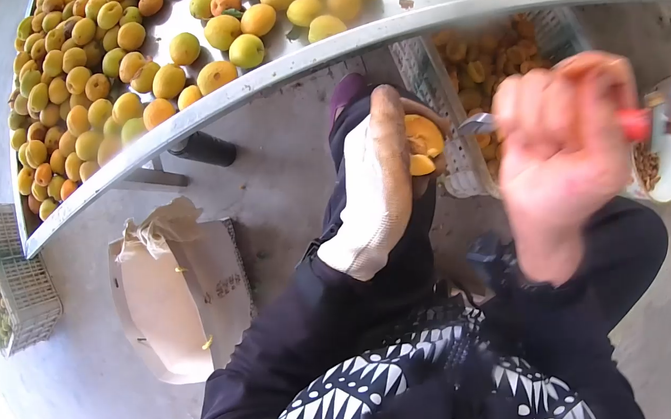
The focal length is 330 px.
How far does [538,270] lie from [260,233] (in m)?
0.661

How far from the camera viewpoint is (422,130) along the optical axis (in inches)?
9.67

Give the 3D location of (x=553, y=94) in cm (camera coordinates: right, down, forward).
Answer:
(11.3, -6.3, 13.6)

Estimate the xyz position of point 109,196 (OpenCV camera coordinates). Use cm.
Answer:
(-77.9, -4.9, 91.9)

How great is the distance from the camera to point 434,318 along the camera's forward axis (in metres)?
0.349

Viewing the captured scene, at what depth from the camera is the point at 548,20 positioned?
51.6cm

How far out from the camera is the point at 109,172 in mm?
348

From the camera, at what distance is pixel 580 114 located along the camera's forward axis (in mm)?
122

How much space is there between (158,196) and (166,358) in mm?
438

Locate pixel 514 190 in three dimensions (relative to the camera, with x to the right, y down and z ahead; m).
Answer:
(0.112, -0.013, 0.183)

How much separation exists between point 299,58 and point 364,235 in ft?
0.662

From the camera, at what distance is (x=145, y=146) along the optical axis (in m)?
0.341

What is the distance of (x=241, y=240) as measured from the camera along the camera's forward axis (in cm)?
79.6

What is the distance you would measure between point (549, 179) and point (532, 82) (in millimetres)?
56

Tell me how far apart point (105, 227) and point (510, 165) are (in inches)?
43.41

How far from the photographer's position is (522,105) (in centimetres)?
15.5

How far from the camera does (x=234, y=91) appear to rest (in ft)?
1.066

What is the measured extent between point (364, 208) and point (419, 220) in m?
0.152
